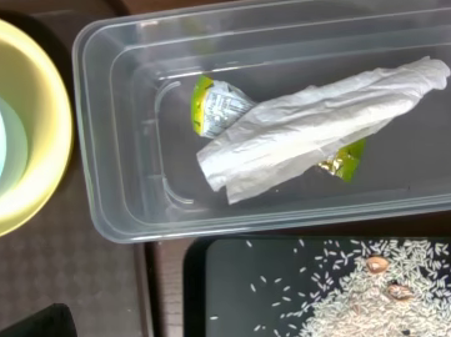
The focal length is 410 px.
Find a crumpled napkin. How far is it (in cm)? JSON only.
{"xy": [310, 112], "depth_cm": 29.8}
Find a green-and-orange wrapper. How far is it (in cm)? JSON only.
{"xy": [214, 99], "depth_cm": 31.0}
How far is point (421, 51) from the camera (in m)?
0.331
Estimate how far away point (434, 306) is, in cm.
33.5
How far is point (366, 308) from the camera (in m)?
0.337
